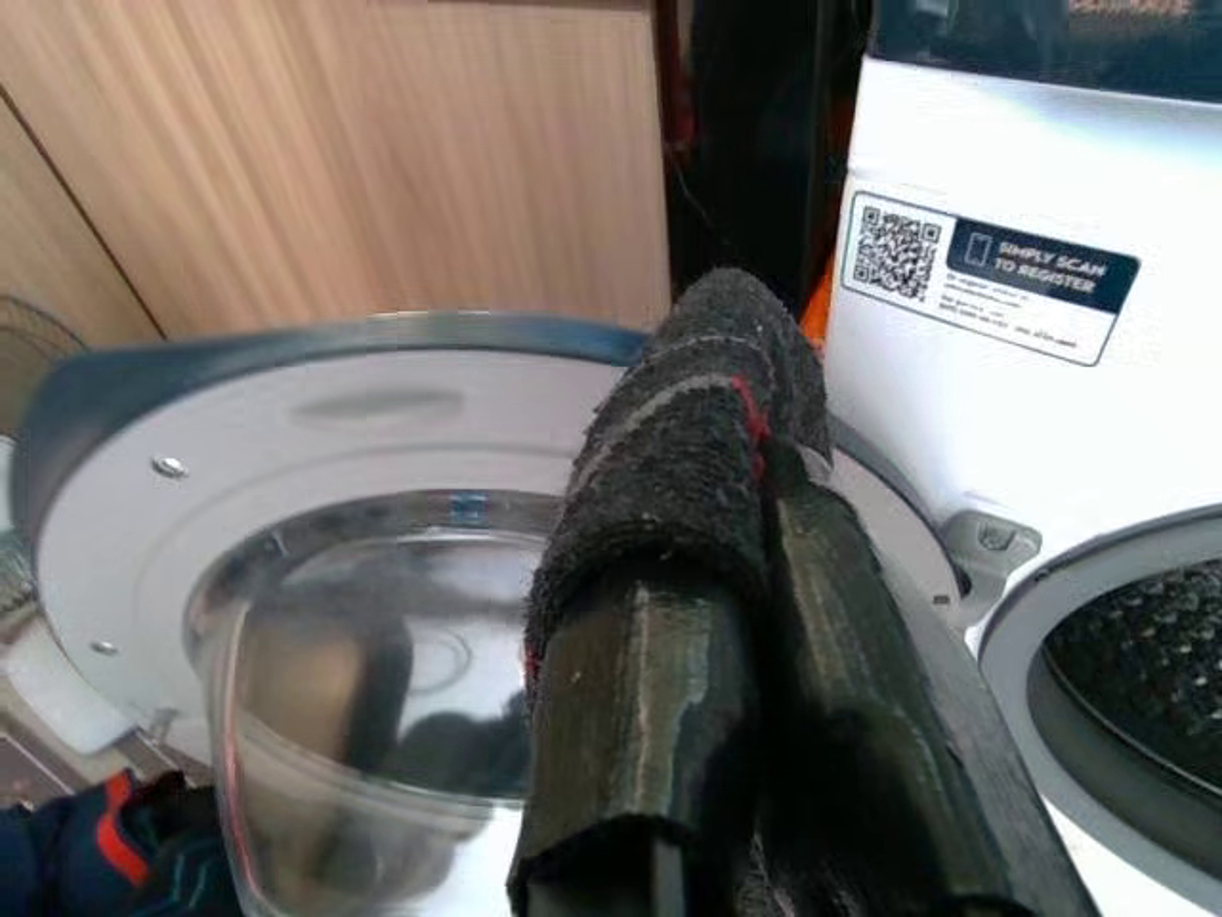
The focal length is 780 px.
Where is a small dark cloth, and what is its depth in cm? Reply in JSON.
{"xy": [694, 505], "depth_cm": 6.1}
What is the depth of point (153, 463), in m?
0.286
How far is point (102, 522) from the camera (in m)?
0.310
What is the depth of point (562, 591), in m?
0.061
